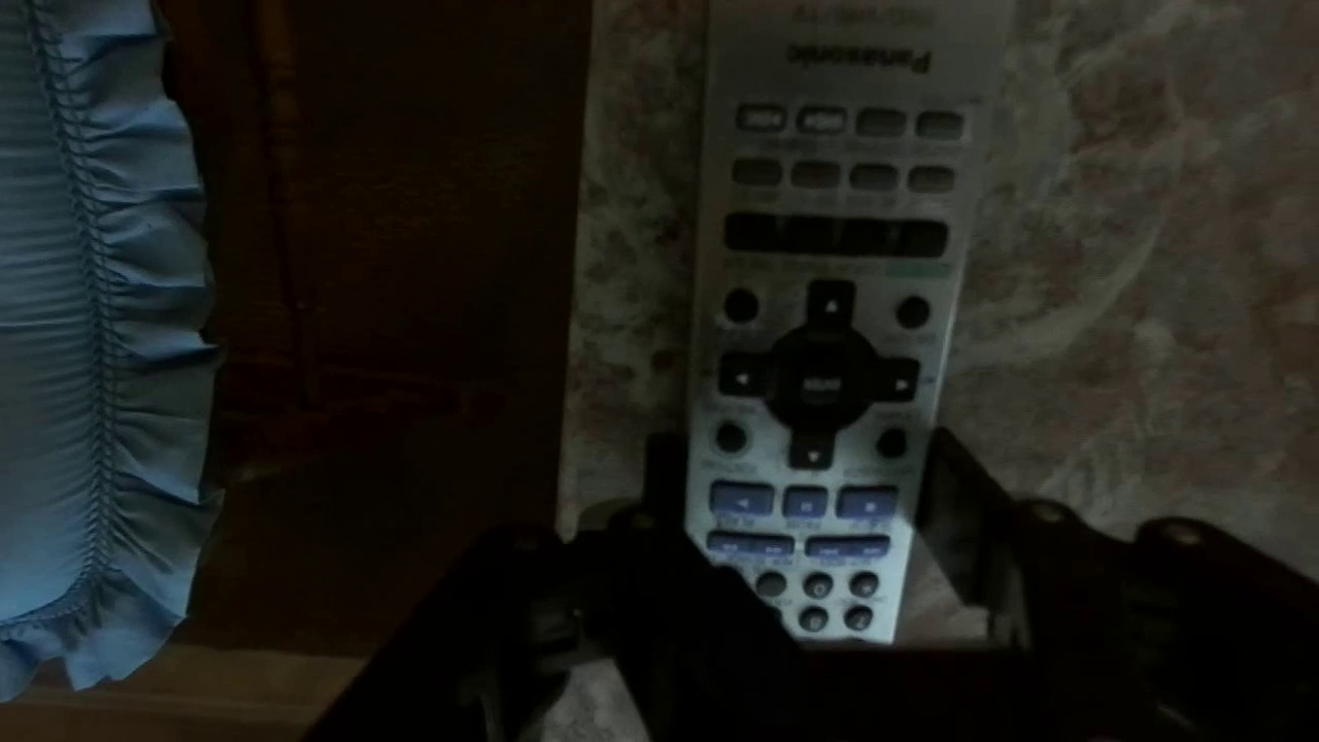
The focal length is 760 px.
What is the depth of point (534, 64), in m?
0.667
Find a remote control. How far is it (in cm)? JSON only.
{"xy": [853, 80], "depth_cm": 13.0}
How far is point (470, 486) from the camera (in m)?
0.776
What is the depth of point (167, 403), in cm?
28.9
